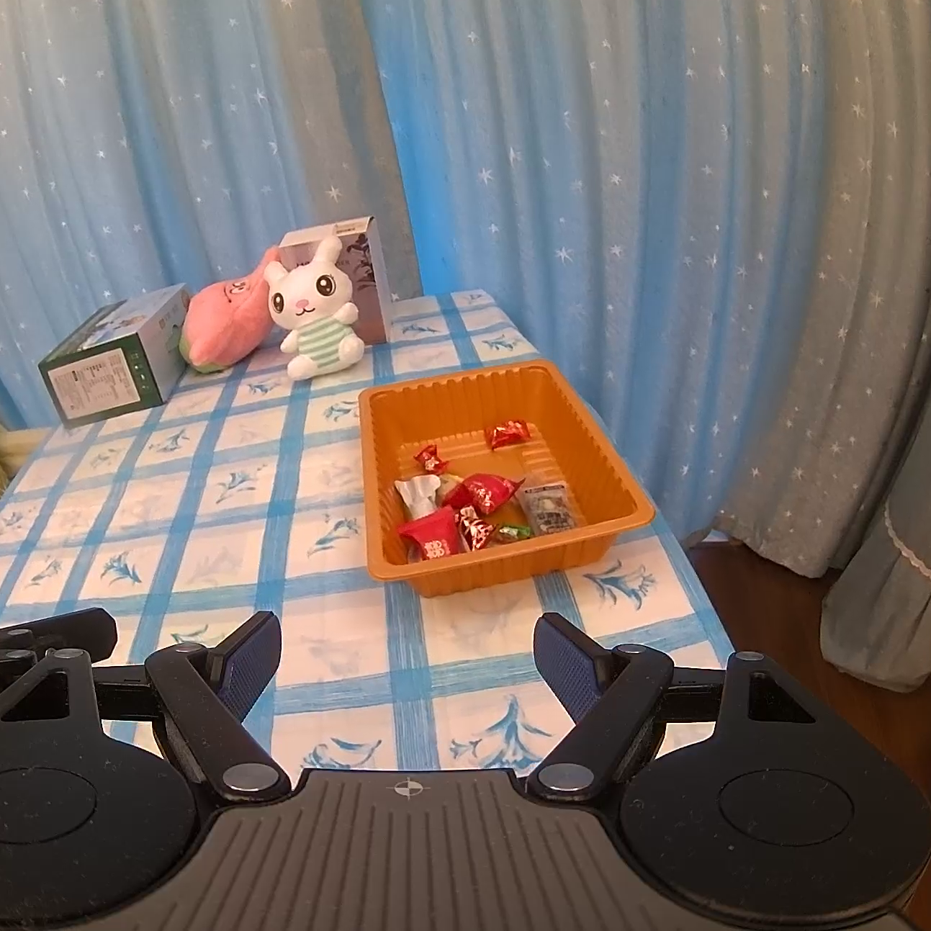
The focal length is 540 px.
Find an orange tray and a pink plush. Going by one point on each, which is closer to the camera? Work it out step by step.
Orange tray: at (446, 412), depth ≈ 58.4 cm
Pink plush: at (227, 321), depth ≈ 77.5 cm
Compare the depths: 58.4 < 77.5
Closer to the camera: orange tray
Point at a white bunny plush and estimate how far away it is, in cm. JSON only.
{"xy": [310, 302], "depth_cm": 69.1}
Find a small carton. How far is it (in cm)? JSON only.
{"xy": [122, 363], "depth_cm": 72.8}
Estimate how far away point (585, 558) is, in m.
0.42
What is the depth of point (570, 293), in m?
0.92
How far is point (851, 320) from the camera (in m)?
0.79
